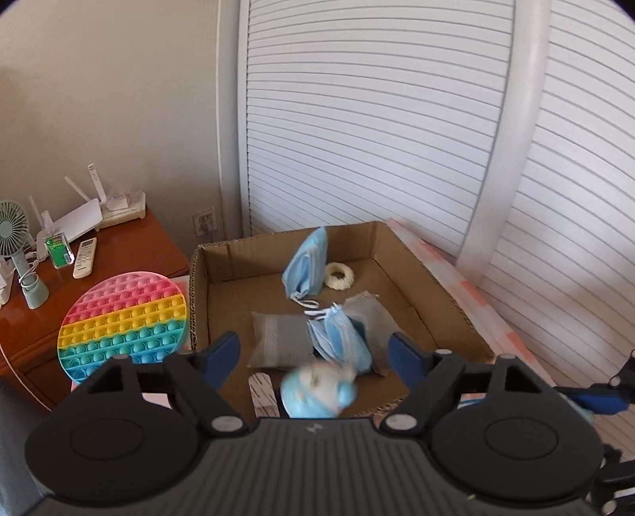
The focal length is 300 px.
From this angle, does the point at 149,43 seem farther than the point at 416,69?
Yes

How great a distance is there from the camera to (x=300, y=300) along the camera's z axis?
358 mm

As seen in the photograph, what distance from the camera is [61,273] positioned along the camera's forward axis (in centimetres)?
45.7

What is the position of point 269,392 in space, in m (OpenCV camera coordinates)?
(-0.038, 0.111, 0.244)

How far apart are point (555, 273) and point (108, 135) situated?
100.5 centimetres

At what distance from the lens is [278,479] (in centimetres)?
4.4

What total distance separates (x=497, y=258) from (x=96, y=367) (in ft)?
1.850

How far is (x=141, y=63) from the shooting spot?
21.47 inches

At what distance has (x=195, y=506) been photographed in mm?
35

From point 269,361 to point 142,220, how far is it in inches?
21.97

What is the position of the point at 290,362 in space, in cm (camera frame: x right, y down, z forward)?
(-2.1, 9.0, 26.7)

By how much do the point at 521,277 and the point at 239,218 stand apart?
0.912m

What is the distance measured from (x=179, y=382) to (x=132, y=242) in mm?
603

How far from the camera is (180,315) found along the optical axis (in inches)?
13.02

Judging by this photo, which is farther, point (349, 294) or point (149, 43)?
point (149, 43)

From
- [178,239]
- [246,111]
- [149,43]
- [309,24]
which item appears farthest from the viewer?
[178,239]

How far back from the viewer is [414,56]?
1.237 feet

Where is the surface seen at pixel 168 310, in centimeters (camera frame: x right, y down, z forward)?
(-17.9, 5.5, 33.3)

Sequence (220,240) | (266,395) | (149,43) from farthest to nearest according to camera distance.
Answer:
(220,240)
(149,43)
(266,395)

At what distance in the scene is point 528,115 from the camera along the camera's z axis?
0.884 feet

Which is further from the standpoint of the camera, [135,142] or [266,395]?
[135,142]

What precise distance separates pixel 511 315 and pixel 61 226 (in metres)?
0.975

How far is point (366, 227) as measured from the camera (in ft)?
1.335
